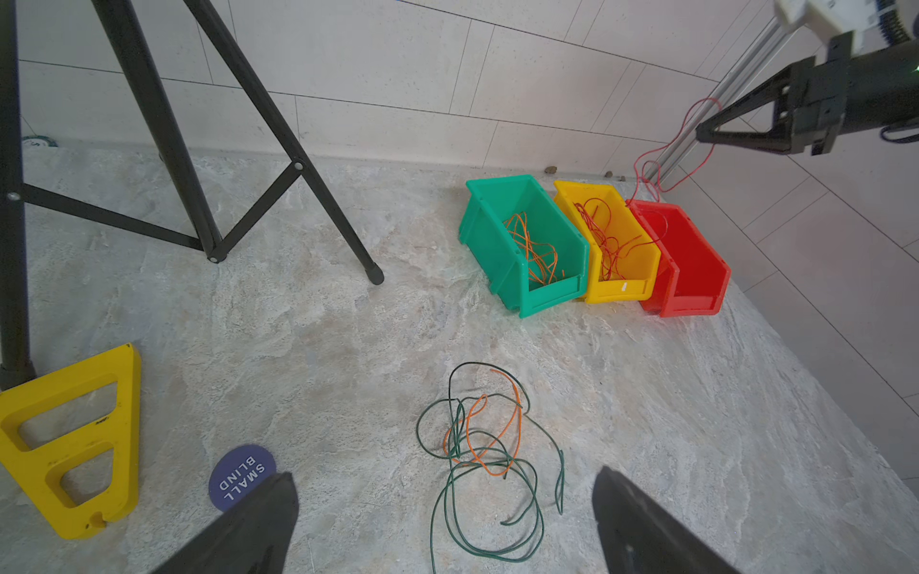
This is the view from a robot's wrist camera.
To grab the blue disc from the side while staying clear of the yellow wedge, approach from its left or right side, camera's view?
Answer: Right
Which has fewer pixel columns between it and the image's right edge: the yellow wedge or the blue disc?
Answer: The blue disc
